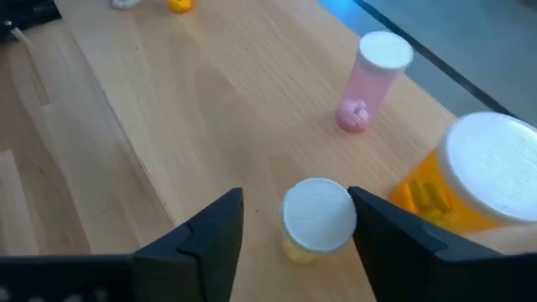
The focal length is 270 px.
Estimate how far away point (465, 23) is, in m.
1.763
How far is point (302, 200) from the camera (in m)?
0.096
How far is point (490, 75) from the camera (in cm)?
155.0
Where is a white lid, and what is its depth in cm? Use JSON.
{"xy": [470, 181], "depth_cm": 9.8}
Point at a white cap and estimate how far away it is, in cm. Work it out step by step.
Position in the image: (386, 50)
Endpoints: (359, 45), (412, 58)
Size in pixels = sqrt((412 - 359)^2 + (58 - 45)^2) = 55 px
Actual size: about 2.6 cm
Depth = focal length * actual size / size in pixels = 270 * 2.6 / 55 = 12.8 cm
